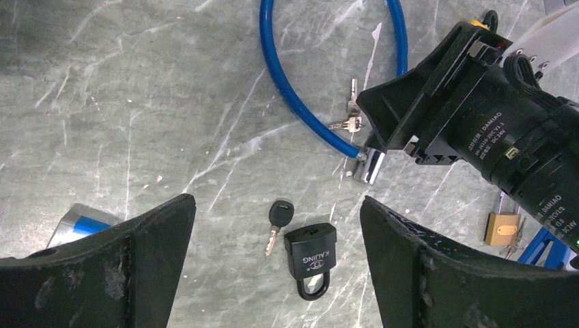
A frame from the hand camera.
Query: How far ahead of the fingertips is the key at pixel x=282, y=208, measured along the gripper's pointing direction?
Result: 84 millimeters
